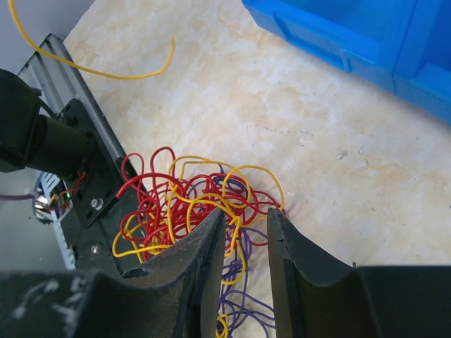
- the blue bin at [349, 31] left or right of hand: right
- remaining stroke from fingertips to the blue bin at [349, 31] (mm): 127
